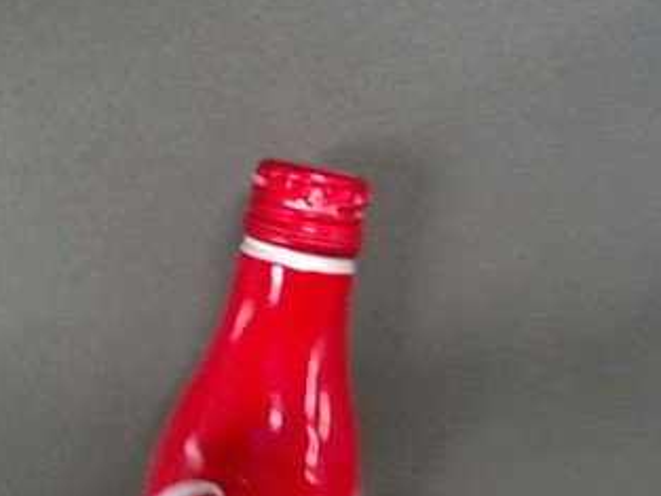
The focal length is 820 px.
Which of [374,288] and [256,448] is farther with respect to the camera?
[374,288]

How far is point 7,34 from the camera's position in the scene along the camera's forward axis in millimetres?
204

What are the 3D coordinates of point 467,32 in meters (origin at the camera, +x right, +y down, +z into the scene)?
(0.034, -0.054, 0.208)

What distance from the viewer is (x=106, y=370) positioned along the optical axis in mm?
214

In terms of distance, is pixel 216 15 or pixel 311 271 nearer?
pixel 311 271

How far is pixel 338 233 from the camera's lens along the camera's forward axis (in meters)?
0.18

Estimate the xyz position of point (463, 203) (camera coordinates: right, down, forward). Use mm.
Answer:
(34, -11, 213)

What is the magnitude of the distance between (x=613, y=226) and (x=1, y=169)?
0.16m

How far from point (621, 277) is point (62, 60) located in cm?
15.5

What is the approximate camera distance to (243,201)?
0.21 m

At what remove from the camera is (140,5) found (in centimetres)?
20.4

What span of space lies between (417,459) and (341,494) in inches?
1.79

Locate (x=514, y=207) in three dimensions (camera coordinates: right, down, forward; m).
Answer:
(0.047, -0.010, 0.213)

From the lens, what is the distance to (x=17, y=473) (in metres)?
0.22

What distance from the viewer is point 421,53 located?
0.683 feet

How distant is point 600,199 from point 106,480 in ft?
0.50

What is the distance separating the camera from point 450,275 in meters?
0.21

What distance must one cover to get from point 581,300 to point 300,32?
0.330 feet

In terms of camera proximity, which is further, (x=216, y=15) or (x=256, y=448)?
(x=216, y=15)

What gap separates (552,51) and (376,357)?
9.0 centimetres

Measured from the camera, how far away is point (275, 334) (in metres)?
0.18
